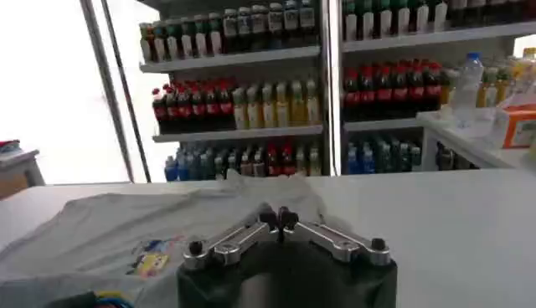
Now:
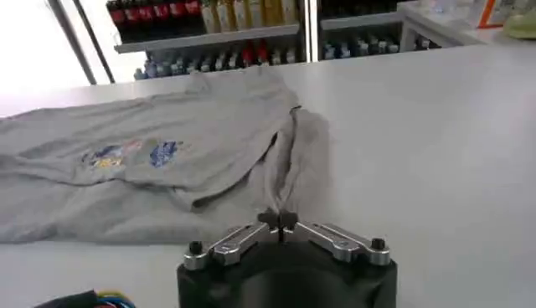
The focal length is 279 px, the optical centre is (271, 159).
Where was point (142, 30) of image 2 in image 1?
[180, 124]
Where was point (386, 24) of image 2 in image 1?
[407, 128]
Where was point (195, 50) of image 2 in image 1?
[224, 142]
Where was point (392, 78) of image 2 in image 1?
[420, 202]
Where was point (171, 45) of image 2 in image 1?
[203, 138]
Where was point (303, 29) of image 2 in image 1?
[327, 130]
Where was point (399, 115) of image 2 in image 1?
[434, 254]
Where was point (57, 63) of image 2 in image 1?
[100, 144]
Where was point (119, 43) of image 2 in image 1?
[157, 134]
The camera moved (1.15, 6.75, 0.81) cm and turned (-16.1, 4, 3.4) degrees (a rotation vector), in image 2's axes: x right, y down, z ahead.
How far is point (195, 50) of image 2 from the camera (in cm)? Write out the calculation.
Match in image 1: (224, 142)
Lens distortion: small
With the camera's turn undone = (224, 142) rotated by (16.1, -4, -3.4) degrees = (197, 63)
Disparity in y = 63 - 50 = 13 px
Pixels from centre = 63 - 159 = -96 px
Depth = (focal length × move down - pixels from centre × move ahead) / disparity = (279 × 6.75 - (-96) × 0.81) / 13 = (1883.25 - (-77.76)) / 13 = 1961.01 / 13 = 150.8 cm
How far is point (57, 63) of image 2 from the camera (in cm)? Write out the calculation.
Match in image 1: (100, 144)
Lens distortion: small
With the camera's turn undone = (100, 144) rotated by (16.1, -4, -3.4) degrees = (59, 71)
Disparity in y = 71 - 63 = 8 px, too small to triangulate
Estimated depth ≈ 206.9 cm
